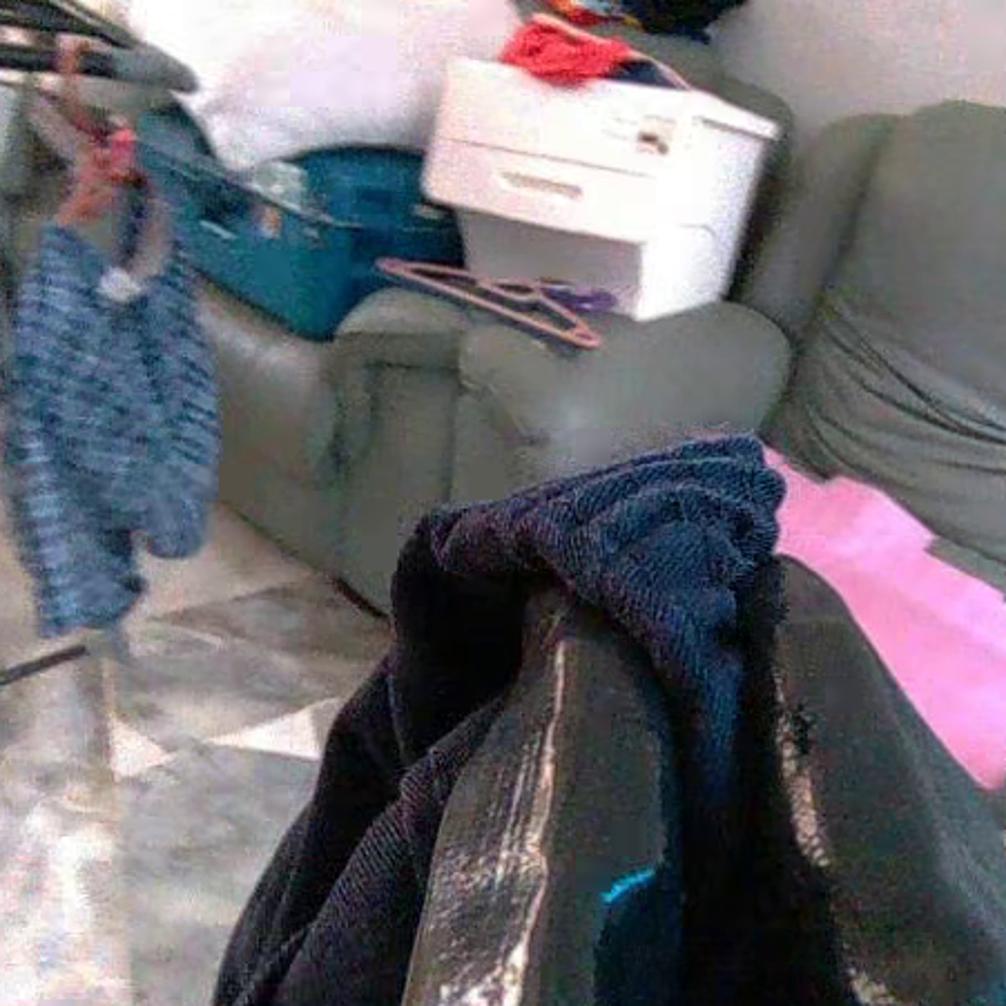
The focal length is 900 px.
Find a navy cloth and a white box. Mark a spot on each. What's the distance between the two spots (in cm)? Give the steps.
Navy cloth: pixel (612, 536), depth ≈ 7.4 cm
White box: pixel (601, 143), depth ≈ 110.8 cm
Offset across the image ≈ 48.3 cm
Depth offset = 110.8 − 7.4 = 103.4 cm
Total distance = √(offset across the image² + depth offset²) = √(48.3² + 103.4²) = 114.1 cm
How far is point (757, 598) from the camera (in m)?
0.075
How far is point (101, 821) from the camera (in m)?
1.033
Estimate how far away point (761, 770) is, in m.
0.062
